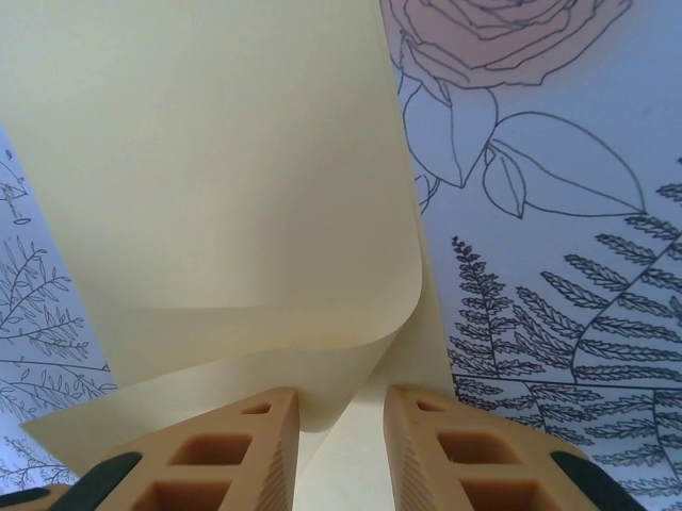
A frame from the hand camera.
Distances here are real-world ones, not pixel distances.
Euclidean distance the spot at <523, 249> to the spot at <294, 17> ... 6 cm
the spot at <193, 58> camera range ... 8 cm
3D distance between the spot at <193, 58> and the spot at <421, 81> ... 5 cm
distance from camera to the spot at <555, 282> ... 7 cm
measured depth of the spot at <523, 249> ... 7 cm
